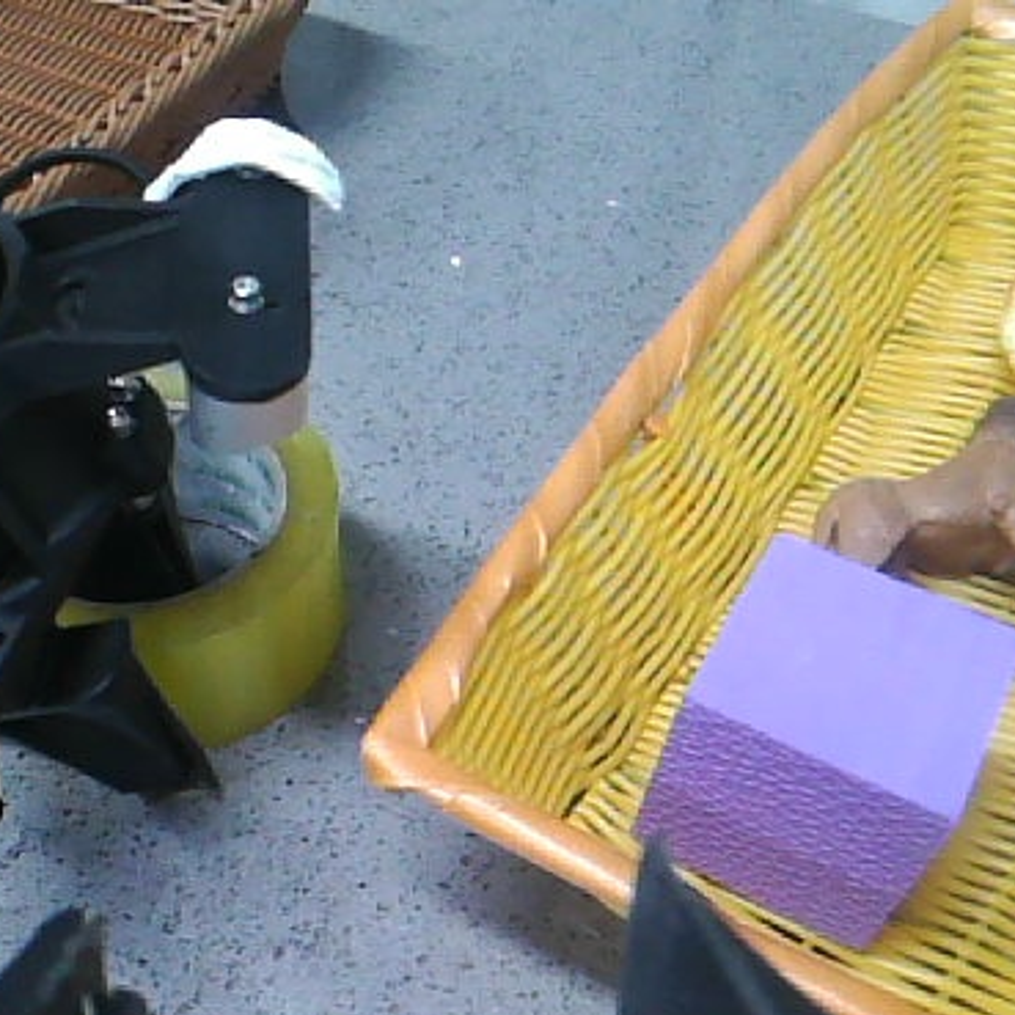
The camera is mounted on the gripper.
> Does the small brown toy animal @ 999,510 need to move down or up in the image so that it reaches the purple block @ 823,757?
down
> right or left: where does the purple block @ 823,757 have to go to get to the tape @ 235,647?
left
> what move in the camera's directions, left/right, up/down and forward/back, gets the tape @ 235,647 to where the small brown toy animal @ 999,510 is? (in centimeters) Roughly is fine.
21 to the right, 4 up, 3 forward
